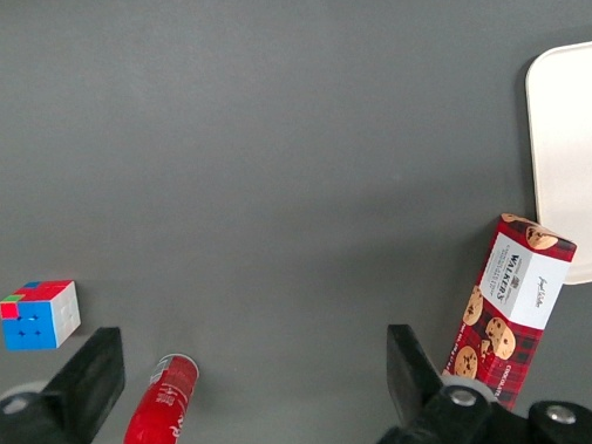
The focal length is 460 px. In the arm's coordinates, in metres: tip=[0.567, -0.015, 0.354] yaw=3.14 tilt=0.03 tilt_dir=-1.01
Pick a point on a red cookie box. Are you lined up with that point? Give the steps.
Red cookie box: pixel (510, 312)
Spot straight below the gripper: (277, 186)
Error right in the image ≈ 0.232 m
Error up in the image ≈ -0.121 m
Image right, in the arm's axes = (cos(yaw), sin(yaw)) = (cos(3.14), sin(3.14)) = (-1.000, 0.002)
Image up, in the arm's axes = (-sin(yaw), cos(yaw)) = (-0.002, -1.000)
Move = error right × image right + error up × image up = 0.232 × (-1.000, 0.002) + (-0.121) × (-0.002, -1.000) = (-0.232, 0.121) m
Goal = tip + move = (0.567, -0.015) + (-0.232, 0.121) = (0.335, 0.106) m
Length of the move = √((-0.232)² + 0.121²) = 0.262 m
Lined up (within 0.02 m)? 0.262 ≥ 0.02, so no
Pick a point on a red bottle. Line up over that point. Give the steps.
Red bottle: pixel (160, 419)
Spot straight below the gripper: (277, 186)
Error right in the image ≈ -0.107 m
Error up in the image ≈ -0.194 m
Image right, in the arm's axes = (cos(yaw), sin(yaw)) = (cos(3.14), sin(3.14)) = (-1.000, 0.002)
Image up, in the arm's axes = (-sin(yaw), cos(yaw)) = (-0.002, -1.000)
Move = error right × image right + error up × image up = -0.107 × (-1.000, 0.002) + (-0.194) × (-0.002, -1.000) = (0.107, 0.194) m
Goal = tip + move = (0.567, -0.015) + (0.107, 0.194) = (0.674, 0.179) m
Length of the move = √(0.107² + 0.194²) = 0.222 m
Lined up already (within 0.02 m)? 0.222 ≥ 0.02, so no
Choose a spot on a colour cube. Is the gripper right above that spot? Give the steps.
Colour cube: pixel (39, 314)
Spot straight below the gripper: (277, 186)
Error right in the image ≈ -0.243 m
Error up in the image ≈ -0.119 m
Image right, in the arm's axes = (cos(yaw), sin(yaw)) = (cos(3.14), sin(3.14)) = (-1.000, 0.002)
Image up, in the arm's axes = (-sin(yaw), cos(yaw)) = (-0.002, -1.000)
Move = error right × image right + error up × image up = -0.243 × (-1.000, 0.002) + (-0.119) × (-0.002, -1.000) = (0.243, 0.119) m
Goal = tip + move = (0.567, -0.015) + (0.243, 0.119) = (0.810, 0.104) m
Length of the move = √(0.243² + 0.119²) = 0.271 m
Lined up (within 0.02 m)? 0.271 ≥ 0.02, so no
